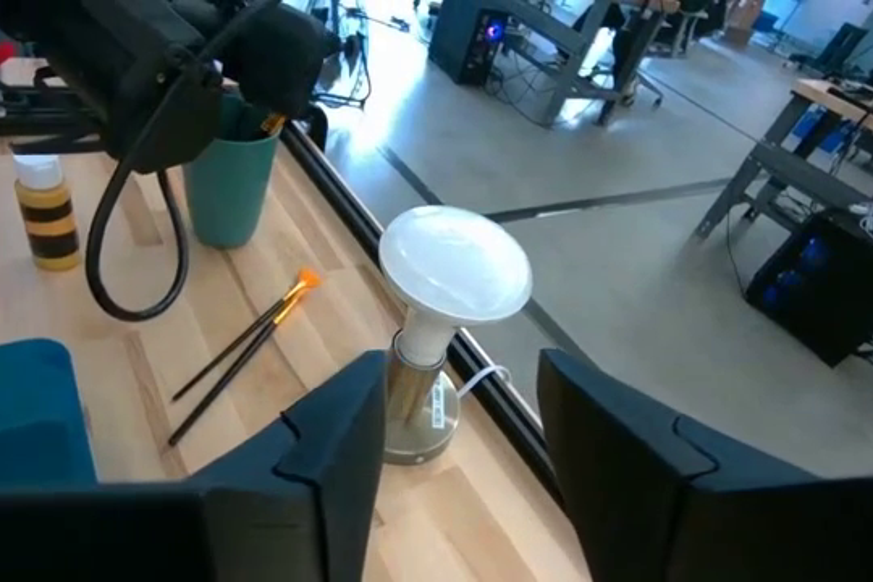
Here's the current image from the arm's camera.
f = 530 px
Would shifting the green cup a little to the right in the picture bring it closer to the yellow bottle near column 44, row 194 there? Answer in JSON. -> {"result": "no"}
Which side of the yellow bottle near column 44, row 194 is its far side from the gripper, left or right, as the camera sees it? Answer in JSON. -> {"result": "left"}
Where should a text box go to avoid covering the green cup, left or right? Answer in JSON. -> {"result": "right"}
